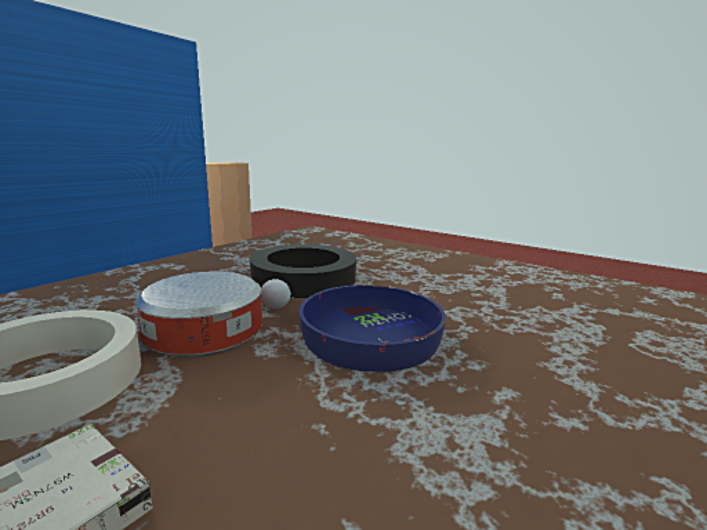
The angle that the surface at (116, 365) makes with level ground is 89°.
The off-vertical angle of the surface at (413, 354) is 8°.
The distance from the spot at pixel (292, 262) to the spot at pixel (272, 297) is 12.6 cm.
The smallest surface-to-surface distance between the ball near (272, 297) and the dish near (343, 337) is 2.7 cm.
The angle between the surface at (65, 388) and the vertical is 0°.
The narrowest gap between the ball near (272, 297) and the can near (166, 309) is 0.9 cm.
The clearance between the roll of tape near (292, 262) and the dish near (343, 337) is 3.4 cm.
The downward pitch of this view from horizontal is 17°.
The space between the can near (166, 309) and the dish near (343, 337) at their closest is 2.9 cm.
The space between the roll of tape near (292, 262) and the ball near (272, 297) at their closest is 1.4 cm.
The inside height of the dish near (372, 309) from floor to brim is 1.9 cm.
